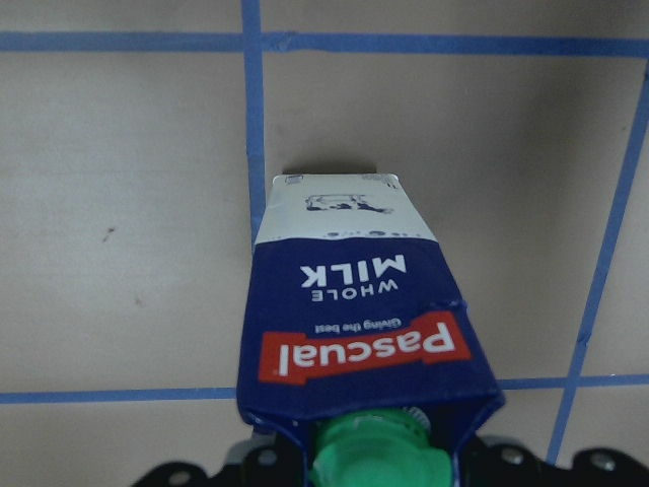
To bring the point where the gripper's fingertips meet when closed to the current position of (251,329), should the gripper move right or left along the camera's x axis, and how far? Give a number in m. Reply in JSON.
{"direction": "left", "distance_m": 0.035}

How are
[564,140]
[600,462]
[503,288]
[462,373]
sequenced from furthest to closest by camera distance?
[503,288], [564,140], [462,373], [600,462]

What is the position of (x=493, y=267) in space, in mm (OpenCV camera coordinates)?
(115, 16, 326)

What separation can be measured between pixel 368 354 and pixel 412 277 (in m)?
0.04

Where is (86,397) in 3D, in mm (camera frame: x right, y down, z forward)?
(-177, 114, 348)

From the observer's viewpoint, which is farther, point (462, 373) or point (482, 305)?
point (482, 305)

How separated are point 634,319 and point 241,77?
326 mm

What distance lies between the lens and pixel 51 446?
364mm

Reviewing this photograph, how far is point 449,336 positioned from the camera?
138 millimetres

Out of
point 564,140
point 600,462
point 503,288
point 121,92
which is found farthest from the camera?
point 503,288

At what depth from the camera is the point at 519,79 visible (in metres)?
0.28

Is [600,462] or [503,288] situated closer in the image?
[600,462]

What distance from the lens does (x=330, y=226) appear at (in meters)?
0.20

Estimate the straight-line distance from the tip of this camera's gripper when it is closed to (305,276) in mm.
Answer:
50

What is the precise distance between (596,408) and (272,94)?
0.35m

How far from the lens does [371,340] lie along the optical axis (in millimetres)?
140

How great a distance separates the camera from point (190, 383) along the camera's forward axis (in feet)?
1.14

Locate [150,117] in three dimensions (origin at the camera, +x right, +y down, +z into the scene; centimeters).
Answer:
(-10.2, -7.4, 27.5)

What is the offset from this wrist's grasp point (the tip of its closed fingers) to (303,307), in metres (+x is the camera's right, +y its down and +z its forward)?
(-0.019, -0.037, -0.007)

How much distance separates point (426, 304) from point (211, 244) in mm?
190

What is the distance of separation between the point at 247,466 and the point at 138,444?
309mm

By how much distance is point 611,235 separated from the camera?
322mm

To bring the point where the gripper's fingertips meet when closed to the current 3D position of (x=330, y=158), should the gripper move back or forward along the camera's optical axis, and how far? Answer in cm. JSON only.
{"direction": "forward", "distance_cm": 13.0}

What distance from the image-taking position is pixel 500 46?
0.27 metres

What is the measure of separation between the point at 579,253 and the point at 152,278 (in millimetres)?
291

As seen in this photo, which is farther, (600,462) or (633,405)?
(633,405)

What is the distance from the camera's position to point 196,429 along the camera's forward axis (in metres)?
0.36
